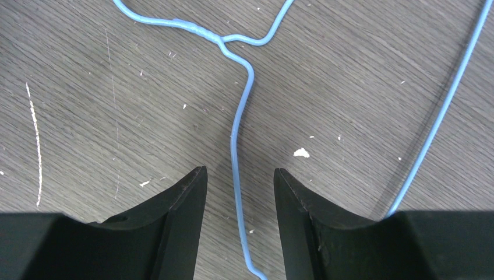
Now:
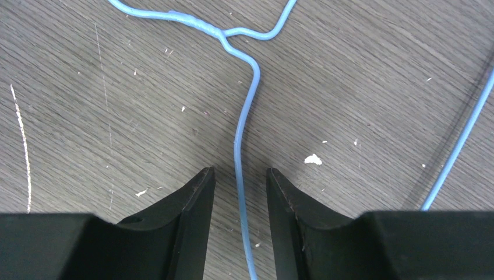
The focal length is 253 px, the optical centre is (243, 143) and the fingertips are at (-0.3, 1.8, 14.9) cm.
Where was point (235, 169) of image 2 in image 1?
[231, 161]
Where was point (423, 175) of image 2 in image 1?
[399, 167]
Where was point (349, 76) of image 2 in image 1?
[333, 78]
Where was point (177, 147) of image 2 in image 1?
[179, 141]
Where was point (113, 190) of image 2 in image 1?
[118, 181]
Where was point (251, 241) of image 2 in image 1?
[246, 228]
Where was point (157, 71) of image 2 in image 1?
[161, 72]
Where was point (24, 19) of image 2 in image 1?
[41, 24]
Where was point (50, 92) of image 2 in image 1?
[63, 90]
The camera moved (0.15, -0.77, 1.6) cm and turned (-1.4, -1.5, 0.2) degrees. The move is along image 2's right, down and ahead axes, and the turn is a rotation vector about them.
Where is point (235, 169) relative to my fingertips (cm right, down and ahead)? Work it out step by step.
Match in image 1: (231, 161)
Lens distortion: small
Corrected for the turn = (231, 161) rotated by (1.4, 1.5, -0.2) degrees = (238, 155)
Disparity in y = 155 − 169 = -14 px
Pixels from centre = 155 − 143 = 12 px
Depth = (focal length × move down − pixels from centre × move ahead) ÷ disparity = (253 × (-0.77) − 12 × 1.6) ÷ (-14) = (-194.81 − 19.2) ÷ (-14) = -214.01 ÷ (-14) = 15.3 cm
Right of the camera = (x − centre x) × depth ÷ focal length = (235 − 243) × 15.3 ÷ 253 = -0.5 cm
Down from the camera = (y − centre y) × depth ÷ focal length = (169 − 143) × 15.3 ÷ 253 = 1.6 cm
From the fingertips = (right, down, depth) − fingertips = (-0.5, 1.6, 15.3) − (-0.3, 1.8, 14.9) = (-0.2, -0.2, 0.4) cm
Between the fingers? yes
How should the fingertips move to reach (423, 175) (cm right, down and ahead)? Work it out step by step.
Match in image 1: (399, 167)
Lens distortion: small
Corrected for the turn = (399, 167) rotated by (1.4, 1.5, -0.2) degrees = (408, 161)
Disparity in x = 408 − 423 = -15 px
Pixels from centre = 408 − 243 = 165 px
Depth = (focal length × move right − pixels from centre × move ahead) ÷ disparity = (253 × 0.15 − 165 × 1.6) ÷ (-15) = (37.95 − 264) ÷ (-15) = -226.05 ÷ (-15) = 15.1 cm
Right of the camera ≈ 10.9 cm
Down from the camera ≈ 2.0 cm
From the fingertips = (right, down, depth) − fingertips = (10.9, 2.0, 15.1) − (-0.3, 1.8, 14.9) = (11.2, 0.2, 0.2) cm
Between the fingers? no
